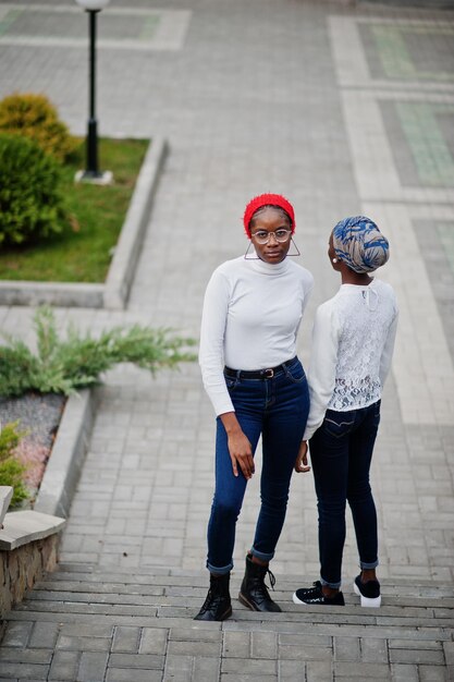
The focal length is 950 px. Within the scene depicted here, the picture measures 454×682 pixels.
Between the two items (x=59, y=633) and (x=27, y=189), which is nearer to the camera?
(x=59, y=633)

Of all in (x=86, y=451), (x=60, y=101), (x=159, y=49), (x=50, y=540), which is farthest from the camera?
(x=159, y=49)

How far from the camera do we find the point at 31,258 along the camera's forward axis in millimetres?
9508

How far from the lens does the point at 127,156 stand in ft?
39.2

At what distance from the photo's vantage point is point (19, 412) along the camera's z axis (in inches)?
276

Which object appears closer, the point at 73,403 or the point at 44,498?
the point at 44,498

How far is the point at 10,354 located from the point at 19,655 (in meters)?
3.64

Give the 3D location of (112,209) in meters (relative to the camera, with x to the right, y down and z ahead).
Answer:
(-1.28, -1.47, 10.59)

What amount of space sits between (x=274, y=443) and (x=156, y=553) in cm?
202

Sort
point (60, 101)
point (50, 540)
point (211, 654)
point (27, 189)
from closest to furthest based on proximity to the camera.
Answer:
1. point (211, 654)
2. point (50, 540)
3. point (27, 189)
4. point (60, 101)

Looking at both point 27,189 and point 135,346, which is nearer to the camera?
point 135,346

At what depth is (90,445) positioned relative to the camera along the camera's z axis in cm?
704

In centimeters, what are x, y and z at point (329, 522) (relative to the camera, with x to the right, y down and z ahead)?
(49, 86, 450)

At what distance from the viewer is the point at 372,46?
16.8 m

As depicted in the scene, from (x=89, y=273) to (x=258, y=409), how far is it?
5.34 meters

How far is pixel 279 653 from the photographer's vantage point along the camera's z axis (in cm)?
382

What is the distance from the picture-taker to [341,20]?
18.4 metres

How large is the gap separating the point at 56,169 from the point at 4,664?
679 centimetres

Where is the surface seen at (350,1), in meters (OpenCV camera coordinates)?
(2.50, -6.88, 19.22)

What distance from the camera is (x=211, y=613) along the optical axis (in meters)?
4.29

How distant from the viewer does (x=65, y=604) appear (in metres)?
4.41

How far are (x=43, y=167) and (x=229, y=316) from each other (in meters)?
6.10

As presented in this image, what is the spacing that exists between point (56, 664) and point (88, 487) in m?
2.89
